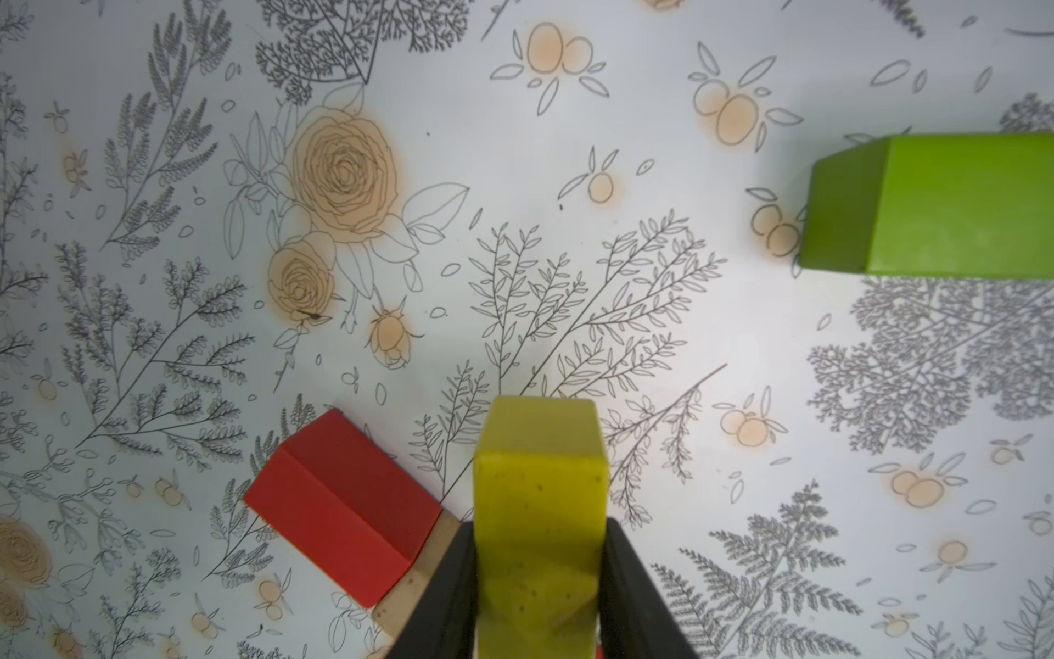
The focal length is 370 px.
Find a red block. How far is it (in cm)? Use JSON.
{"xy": [335, 495], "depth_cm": 12.2}
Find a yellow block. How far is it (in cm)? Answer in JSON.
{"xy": [539, 474], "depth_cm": 7.4}
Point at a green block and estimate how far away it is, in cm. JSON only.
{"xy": [920, 204], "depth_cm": 8.5}
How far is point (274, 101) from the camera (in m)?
0.13
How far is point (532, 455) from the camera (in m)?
0.07
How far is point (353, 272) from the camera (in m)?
0.14
